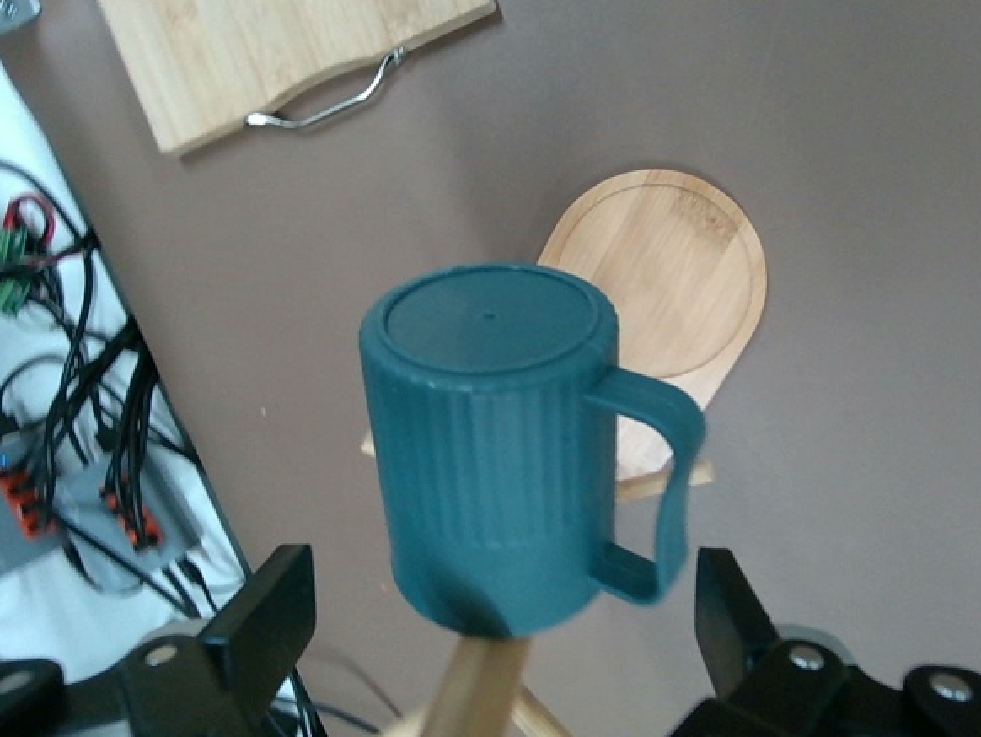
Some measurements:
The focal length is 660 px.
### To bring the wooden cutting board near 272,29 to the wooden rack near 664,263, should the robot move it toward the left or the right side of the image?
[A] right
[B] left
[A]

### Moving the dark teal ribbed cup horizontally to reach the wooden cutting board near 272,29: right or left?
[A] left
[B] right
[A]

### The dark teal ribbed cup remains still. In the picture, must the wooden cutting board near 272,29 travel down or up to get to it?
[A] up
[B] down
[B]

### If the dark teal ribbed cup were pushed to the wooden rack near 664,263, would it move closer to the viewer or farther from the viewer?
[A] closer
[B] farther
[B]

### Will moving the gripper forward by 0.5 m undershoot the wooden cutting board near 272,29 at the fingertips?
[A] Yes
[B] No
[B]

